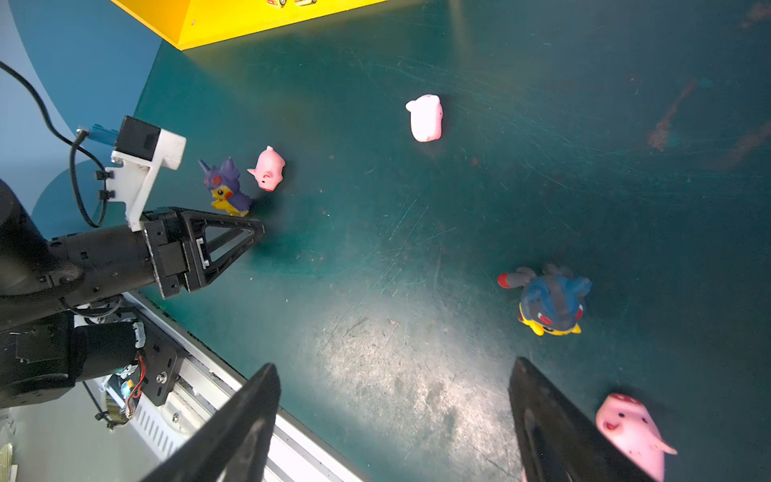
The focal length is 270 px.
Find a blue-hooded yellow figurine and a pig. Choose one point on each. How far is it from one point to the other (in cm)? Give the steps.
Blue-hooded yellow figurine: pixel (552, 305), depth ≈ 16.5 cm
Pig: pixel (269, 168), depth ≈ 33.0 cm
Gap across the image ≈ 26.9 cm
Depth gap = 33.0 - 16.5 = 16.5 cm
Straight-line distance = √(gap across the image² + depth gap²) = √(26.9² + 16.5²) = 31.6 cm
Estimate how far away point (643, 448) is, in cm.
16.0
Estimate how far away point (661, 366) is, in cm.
18.5
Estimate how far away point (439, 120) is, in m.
0.266
